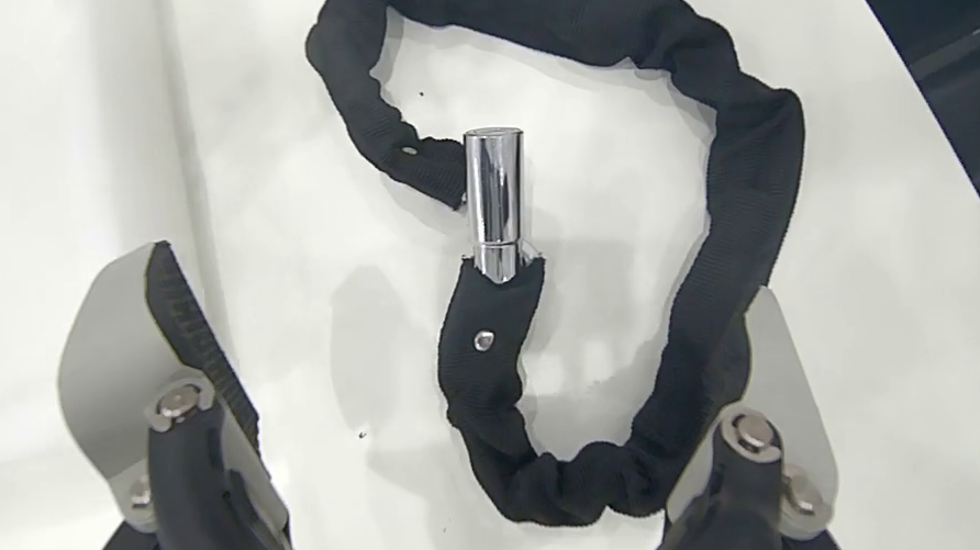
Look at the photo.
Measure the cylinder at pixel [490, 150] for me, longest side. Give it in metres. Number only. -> 0.047
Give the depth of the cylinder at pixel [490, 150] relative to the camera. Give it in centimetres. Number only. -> 15.7
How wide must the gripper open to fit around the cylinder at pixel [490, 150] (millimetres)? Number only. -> 17
